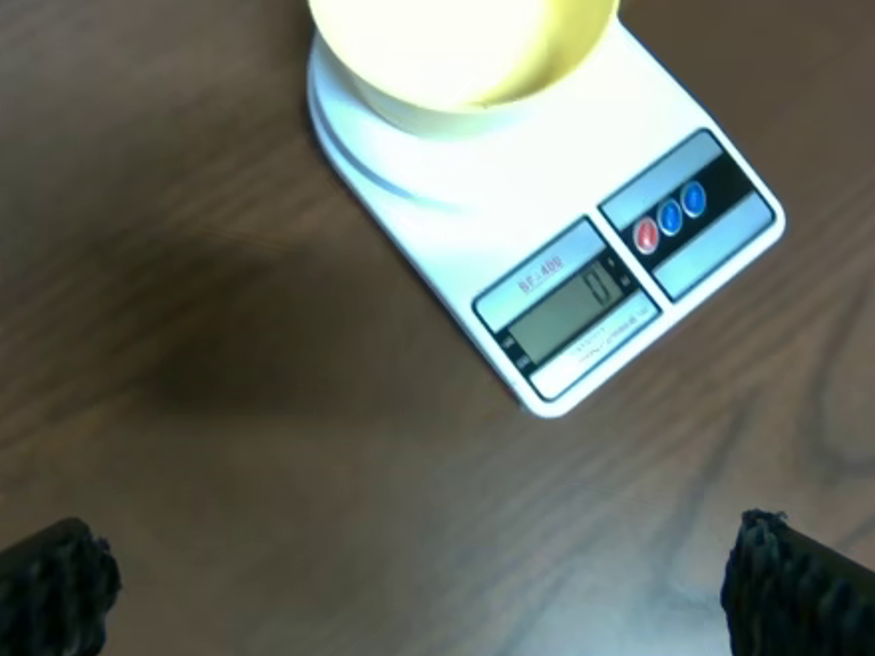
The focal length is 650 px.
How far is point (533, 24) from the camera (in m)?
0.285
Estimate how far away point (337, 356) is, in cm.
29.3
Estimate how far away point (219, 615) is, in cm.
26.8
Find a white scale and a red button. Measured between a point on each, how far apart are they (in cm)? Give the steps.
White scale: at (573, 221), depth ≈ 28.7 cm
Red button: at (645, 229), depth ≈ 28.9 cm
Offset across the image ≈ 3.3 cm
Depth offset = 28.9 − 28.7 = 0.2 cm
Distance = √(offset across the image² + depth offset²) = √(3.3² + 0.2²) = 3.3 cm
